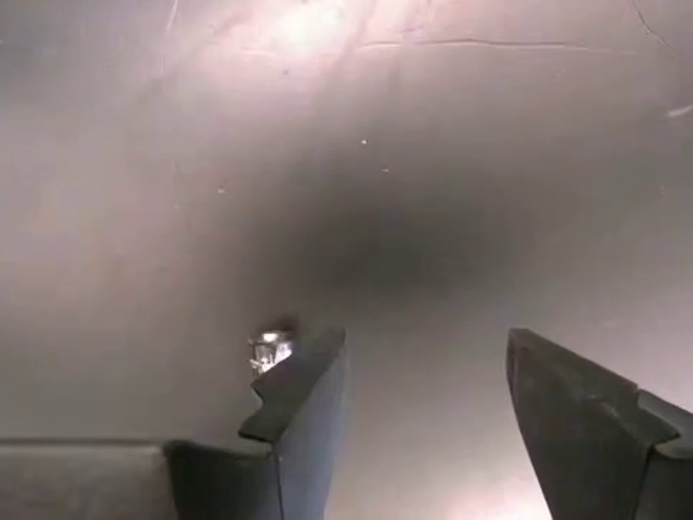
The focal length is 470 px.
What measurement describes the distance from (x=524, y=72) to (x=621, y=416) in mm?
116

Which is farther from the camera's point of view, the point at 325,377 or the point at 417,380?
the point at 417,380

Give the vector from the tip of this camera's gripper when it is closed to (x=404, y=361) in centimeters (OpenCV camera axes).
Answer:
(0.2, 1.6, 5.6)

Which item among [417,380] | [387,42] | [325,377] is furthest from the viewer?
[417,380]

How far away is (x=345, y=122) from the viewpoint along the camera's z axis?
148 millimetres

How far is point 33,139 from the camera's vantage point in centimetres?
15.3

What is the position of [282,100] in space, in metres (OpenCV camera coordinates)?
(-0.020, -0.050, 0.148)

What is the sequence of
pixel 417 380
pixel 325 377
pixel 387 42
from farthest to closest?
1. pixel 417 380
2. pixel 387 42
3. pixel 325 377

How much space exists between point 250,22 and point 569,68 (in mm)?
99

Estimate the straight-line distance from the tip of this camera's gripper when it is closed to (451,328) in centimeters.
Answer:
5.6

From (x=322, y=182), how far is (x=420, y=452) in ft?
0.343

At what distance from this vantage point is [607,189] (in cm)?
14.8

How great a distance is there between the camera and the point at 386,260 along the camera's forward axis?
15.7cm

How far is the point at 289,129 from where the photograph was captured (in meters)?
0.149

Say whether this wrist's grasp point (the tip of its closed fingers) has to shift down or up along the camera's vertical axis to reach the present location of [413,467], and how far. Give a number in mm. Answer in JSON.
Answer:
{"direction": "down", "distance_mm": 57}

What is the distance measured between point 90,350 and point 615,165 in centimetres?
18.8

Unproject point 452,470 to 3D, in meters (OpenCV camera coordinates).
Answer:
(0.040, 0.079, 0.172)

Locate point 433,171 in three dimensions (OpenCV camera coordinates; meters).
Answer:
(0.028, -0.029, 0.150)

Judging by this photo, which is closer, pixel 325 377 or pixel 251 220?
pixel 325 377

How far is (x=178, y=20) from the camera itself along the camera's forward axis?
0.144 metres

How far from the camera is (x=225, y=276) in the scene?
16.0 centimetres

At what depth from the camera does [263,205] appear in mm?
155

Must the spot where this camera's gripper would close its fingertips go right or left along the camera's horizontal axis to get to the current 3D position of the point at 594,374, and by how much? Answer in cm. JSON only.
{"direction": "right", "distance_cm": 2.2}

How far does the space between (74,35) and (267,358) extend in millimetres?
117

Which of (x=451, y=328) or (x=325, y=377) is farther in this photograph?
(x=451, y=328)

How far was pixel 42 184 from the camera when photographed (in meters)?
0.156
